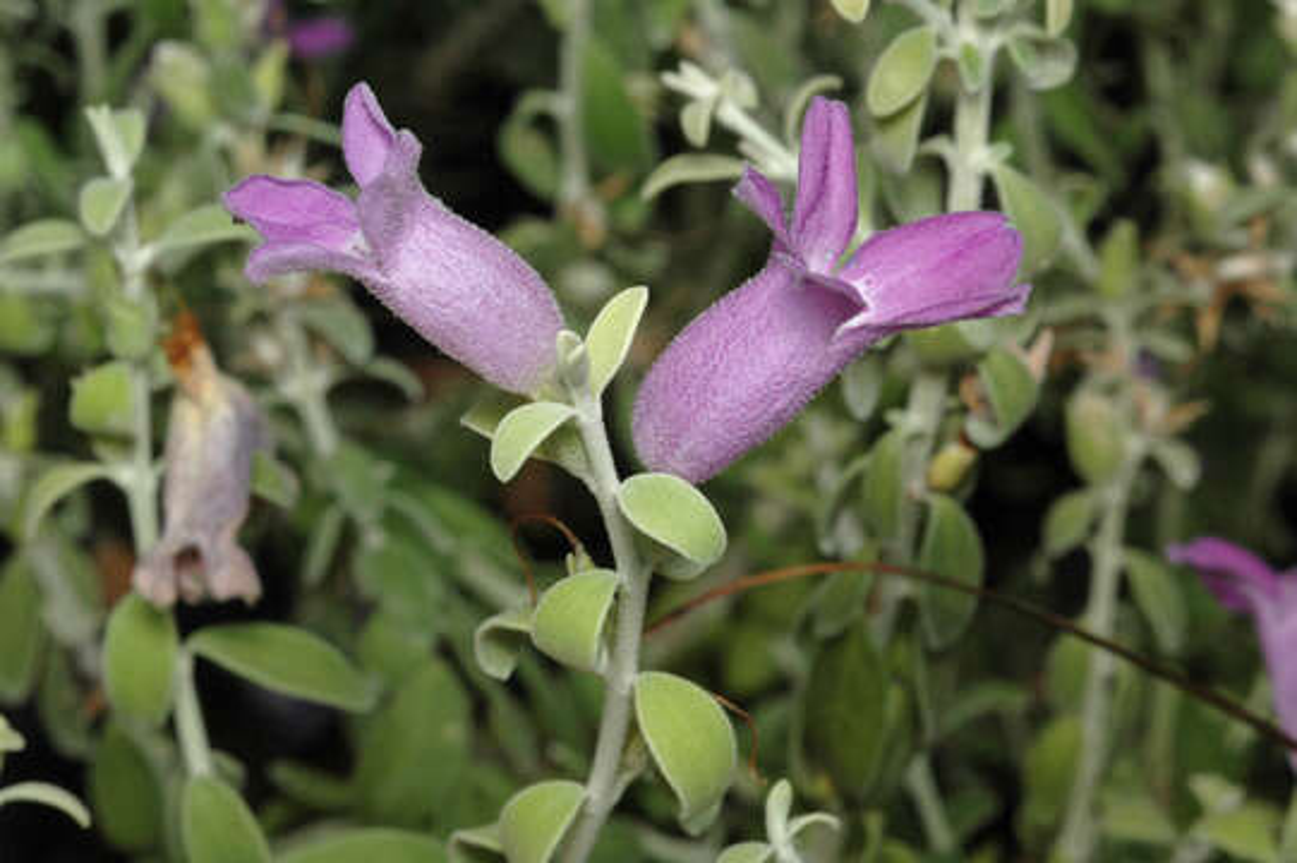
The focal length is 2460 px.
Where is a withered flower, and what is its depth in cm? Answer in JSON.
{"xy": [204, 483], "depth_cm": 15.6}
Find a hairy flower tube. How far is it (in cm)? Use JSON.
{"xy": [816, 305], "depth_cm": 13.2}
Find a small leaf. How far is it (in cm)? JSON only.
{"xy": [286, 662], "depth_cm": 16.3}
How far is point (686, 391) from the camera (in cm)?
13.2
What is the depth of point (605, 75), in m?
0.20
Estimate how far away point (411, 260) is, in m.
0.13
